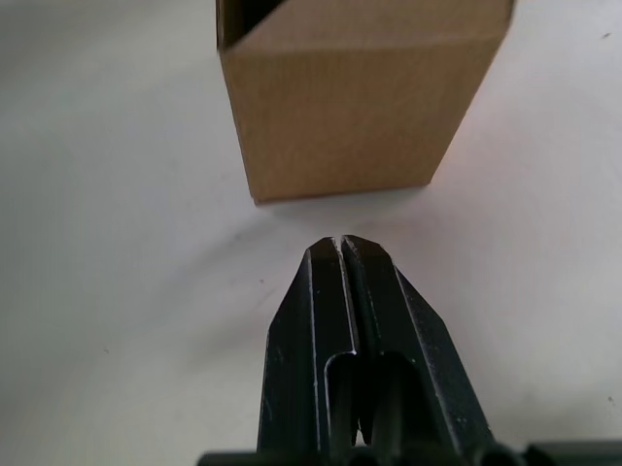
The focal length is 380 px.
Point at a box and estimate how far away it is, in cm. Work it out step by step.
Location: (353, 91)
Edges: (230, 101), (470, 101)
Size in the image = 470 - 230 = 240 px
True size ≈ 6.1 cm
Distance = focal length * true size / size in the image = 380 * 6.1 / 240 = 9.7 cm
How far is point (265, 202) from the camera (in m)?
0.14
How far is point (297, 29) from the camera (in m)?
0.08
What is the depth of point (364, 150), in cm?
11.5
